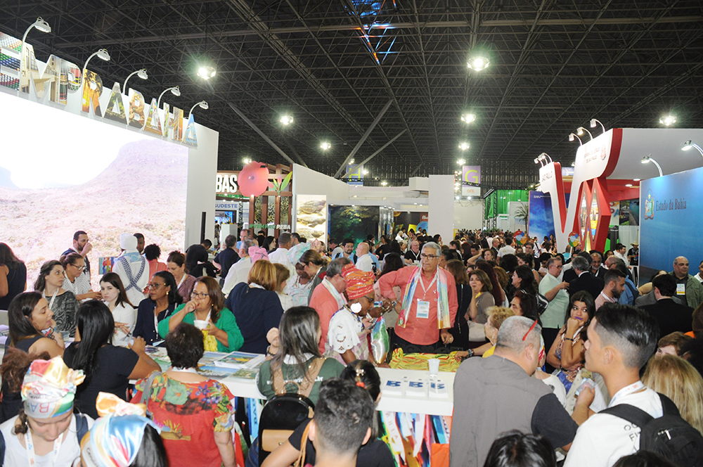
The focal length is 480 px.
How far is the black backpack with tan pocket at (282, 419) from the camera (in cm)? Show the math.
Endpoints: (258, 457), (314, 405)
Actual size ≈ 30.6 cm
Apparent size = √((314 - 258)² + (457 - 405)²) = 76 px
Depth = focal length · actual size / apparent size = 480 · 30.6 / 76 = 193.3 cm
